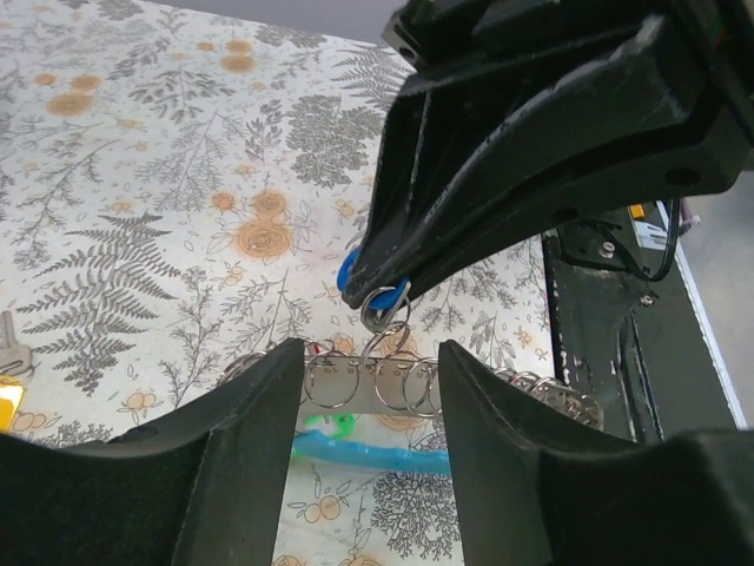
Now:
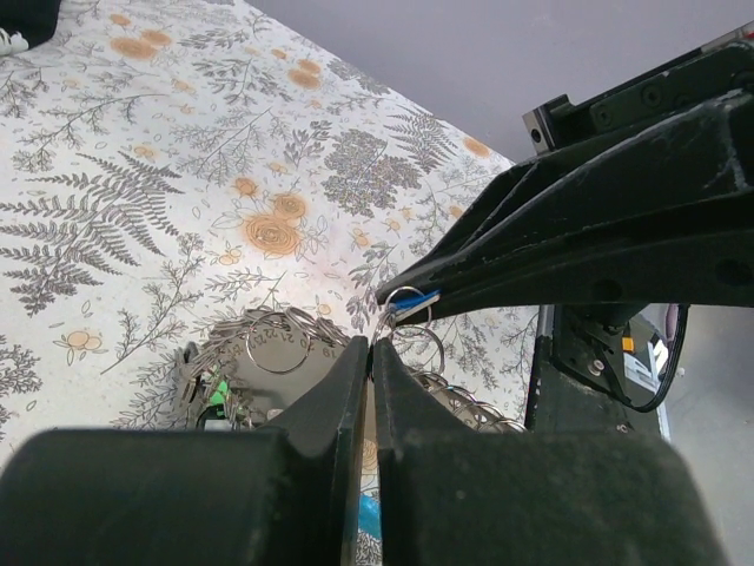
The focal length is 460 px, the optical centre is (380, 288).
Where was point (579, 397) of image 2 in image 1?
[597, 284]
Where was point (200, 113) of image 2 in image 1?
[155, 145]
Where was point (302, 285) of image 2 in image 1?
[306, 277]
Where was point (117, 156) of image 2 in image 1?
[99, 221]
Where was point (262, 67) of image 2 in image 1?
[194, 69]
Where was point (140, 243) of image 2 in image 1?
[152, 295]
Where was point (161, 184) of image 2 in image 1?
[148, 231]
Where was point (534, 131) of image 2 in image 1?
moved
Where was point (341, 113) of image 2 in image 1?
[286, 85]
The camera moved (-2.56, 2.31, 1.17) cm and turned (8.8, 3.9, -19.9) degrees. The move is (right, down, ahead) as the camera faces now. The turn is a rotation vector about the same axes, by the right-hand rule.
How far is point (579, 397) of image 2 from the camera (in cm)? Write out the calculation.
Same point in image 1: (597, 284)
Lens distortion: small
With the camera's turn undone = (597, 284) rotated by (-8.8, -3.9, 19.9) degrees = (541, 422)
Parallax in x = 541 - 579 = -38 px
Pixels from centre = 541 - 380 = 161 px
Depth = (focal length × move right - pixels from centre × move ahead) / parallax = (460 × (-2.56) - 161 × 1.17) / (-38) = (-1177.6 - 188.37) / (-38) = -1365.97 / (-38) = 35.9 cm
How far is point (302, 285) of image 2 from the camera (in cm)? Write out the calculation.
Same point in image 1: (306, 277)
Lens distortion: small
With the camera's turn undone = (306, 277) rotated by (-8.8, -3.9, 19.9) degrees = (270, 316)
Parallax in x = 270 - 302 = -32 px
Pixels from centre = 270 - 380 = -110 px
Depth = (focal length × move right - pixels from centre × move ahead) / parallax = (460 × (-2.56) - (-110) × 1.17) / (-32) = (-1177.6 - (-128.7)) / (-32) = -1048.9 / (-32) = 32.8 cm
